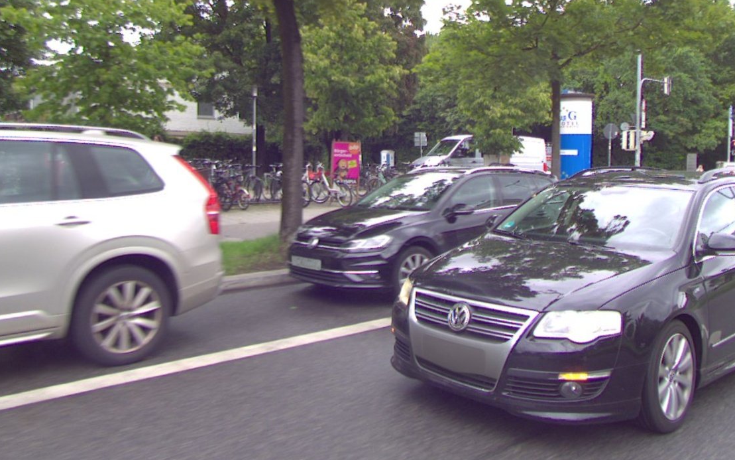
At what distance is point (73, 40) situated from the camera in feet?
47.1

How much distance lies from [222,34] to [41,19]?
514 inches

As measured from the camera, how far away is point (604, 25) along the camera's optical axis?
1379cm

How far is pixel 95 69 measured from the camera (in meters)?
13.1

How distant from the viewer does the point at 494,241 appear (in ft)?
15.8

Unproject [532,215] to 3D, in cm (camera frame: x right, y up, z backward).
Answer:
(134, 12, -545)

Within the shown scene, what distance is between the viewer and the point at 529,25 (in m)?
13.1

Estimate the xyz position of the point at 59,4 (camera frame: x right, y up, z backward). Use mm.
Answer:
(-6242, 4380, -12733)

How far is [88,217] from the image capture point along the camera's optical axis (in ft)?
15.4

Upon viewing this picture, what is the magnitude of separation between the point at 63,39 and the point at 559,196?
12769 millimetres

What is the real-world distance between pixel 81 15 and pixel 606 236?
12.1 metres

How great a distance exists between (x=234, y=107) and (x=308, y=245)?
23536 mm

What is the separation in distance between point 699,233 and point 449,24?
26.0 ft

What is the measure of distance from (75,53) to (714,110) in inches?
1948

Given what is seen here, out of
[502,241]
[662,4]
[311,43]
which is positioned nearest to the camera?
[502,241]

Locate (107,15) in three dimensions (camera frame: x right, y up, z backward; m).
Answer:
(-5.29, 4.17, -12.81)

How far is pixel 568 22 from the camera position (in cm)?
1425

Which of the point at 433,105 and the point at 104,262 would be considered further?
the point at 433,105

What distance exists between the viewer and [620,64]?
51951 millimetres

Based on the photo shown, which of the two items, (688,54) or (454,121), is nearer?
(688,54)

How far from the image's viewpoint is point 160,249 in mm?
5070

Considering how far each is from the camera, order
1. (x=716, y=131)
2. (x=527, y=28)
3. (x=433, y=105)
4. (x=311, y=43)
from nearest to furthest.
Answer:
(x=527, y=28) < (x=311, y=43) < (x=716, y=131) < (x=433, y=105)

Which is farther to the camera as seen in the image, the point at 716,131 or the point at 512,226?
the point at 716,131
